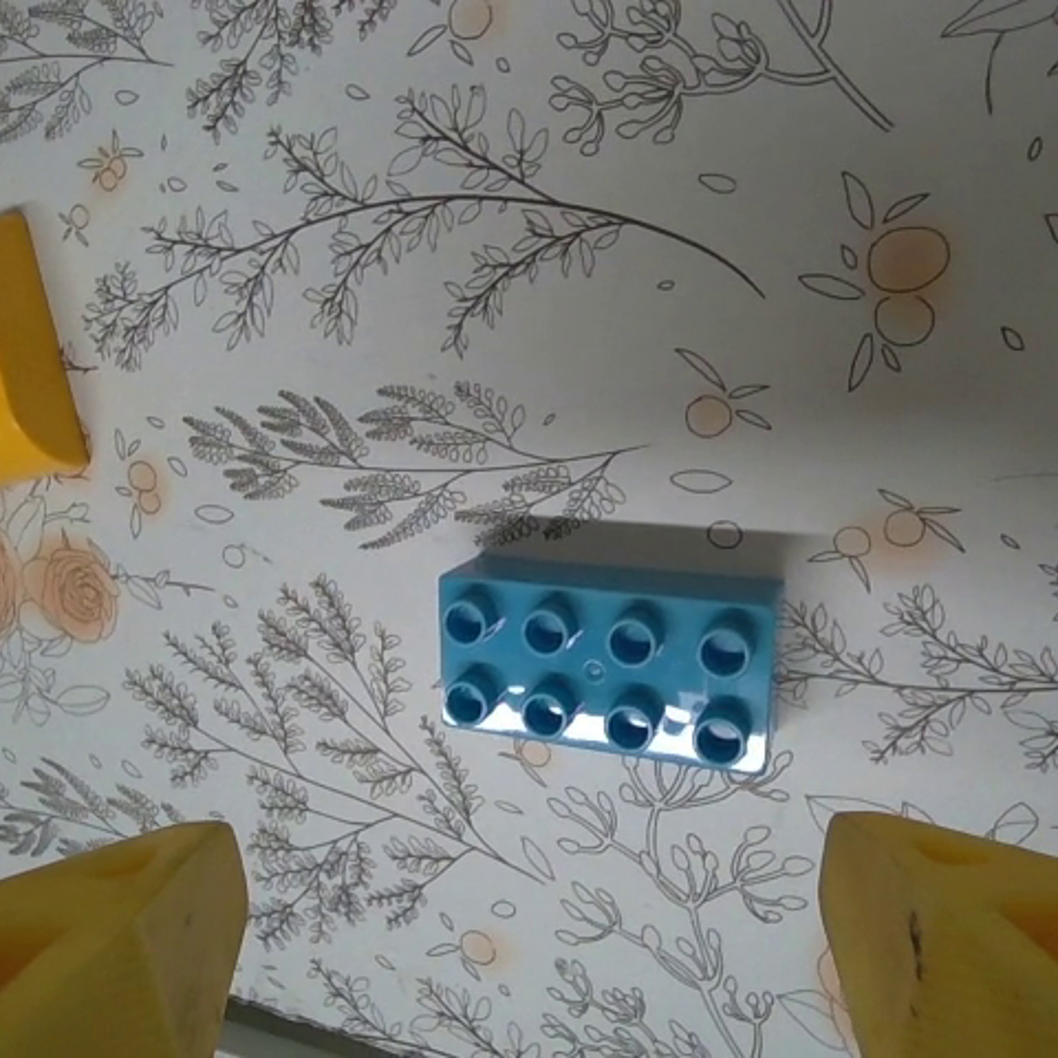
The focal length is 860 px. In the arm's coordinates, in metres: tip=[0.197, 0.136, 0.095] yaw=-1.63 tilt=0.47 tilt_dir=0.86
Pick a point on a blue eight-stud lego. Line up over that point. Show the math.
Blue eight-stud lego: pixel (609, 657)
Where the gripper would land: (668, 672)
Gap right in the picture ≈ -0.011 m
Gap up in the picture ≈ 0.001 m
Picture right, in the arm's axes = (cos(yaw), sin(yaw)) = (cos(-1.63), sin(-1.63)) = (-0.059, -0.998)
Picture up, in the arm's axes = (-sin(yaw), cos(yaw)) = (0.998, -0.059)
Move = gap right × picture right + gap up × picture up = -0.011 × (-0.059, -0.998) + 0.001 × (0.998, -0.059) = (0.002, 0.011) m
Goal = tip + move = (0.197, 0.136) + (0.002, 0.011) = (0.199, 0.147) m
Distance to move = √(0.002² + 0.011²) = 0.011 m
Already lined up (within 0.02 m)? 0.011 < 0.02, so yes
